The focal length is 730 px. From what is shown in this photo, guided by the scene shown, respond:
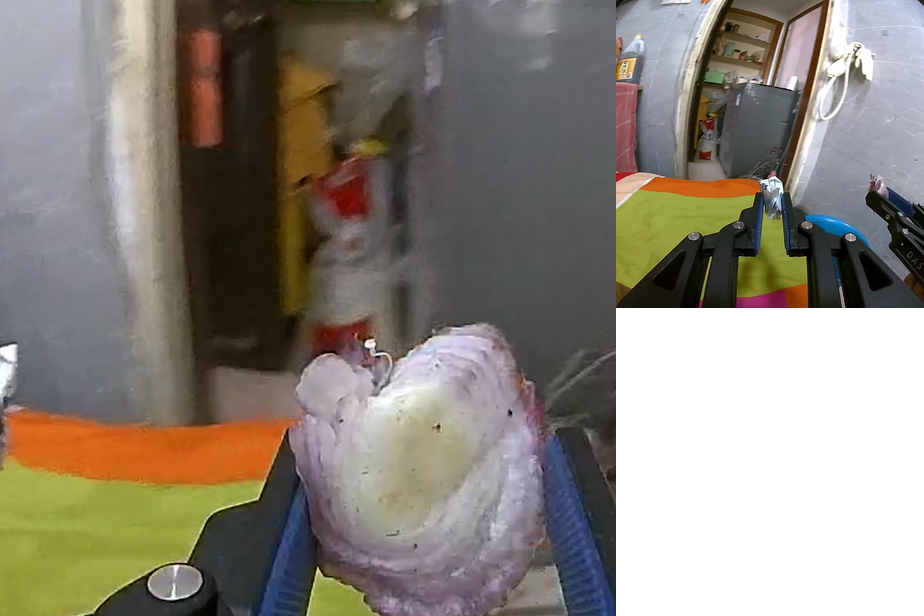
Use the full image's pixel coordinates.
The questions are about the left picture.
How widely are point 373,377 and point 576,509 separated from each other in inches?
1.65

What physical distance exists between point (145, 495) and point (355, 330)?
1.382m

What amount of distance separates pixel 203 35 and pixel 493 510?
1.535 m

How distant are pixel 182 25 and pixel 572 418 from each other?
826mm

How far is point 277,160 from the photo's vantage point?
5.224ft

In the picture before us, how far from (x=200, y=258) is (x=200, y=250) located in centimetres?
1.1

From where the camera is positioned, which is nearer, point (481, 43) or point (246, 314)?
point (481, 43)

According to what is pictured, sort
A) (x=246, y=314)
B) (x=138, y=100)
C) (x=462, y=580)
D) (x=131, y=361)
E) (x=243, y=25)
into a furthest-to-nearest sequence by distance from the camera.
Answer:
(x=246, y=314), (x=243, y=25), (x=131, y=361), (x=138, y=100), (x=462, y=580)

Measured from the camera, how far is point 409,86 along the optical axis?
1.645m

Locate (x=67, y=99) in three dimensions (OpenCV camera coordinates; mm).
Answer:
(-274, -225, 754)

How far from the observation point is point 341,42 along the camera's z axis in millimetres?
1775

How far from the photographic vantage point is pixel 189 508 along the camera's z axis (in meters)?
0.344

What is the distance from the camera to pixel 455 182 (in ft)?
3.609

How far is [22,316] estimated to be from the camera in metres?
0.840

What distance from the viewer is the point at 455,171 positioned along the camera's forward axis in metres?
1.094

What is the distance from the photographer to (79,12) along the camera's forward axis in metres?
0.721

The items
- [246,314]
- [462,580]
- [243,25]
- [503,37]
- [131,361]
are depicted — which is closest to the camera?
[462,580]

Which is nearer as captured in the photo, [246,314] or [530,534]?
[530,534]

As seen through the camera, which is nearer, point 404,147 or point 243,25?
point 243,25

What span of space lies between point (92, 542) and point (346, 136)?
1550 millimetres

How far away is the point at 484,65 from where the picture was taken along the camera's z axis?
103.3 centimetres

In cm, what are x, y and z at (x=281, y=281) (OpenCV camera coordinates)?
(-6.1, -6.3, 169.5)

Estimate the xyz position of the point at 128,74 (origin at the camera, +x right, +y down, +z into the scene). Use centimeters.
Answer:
(-20.0, -24.7, 74.2)
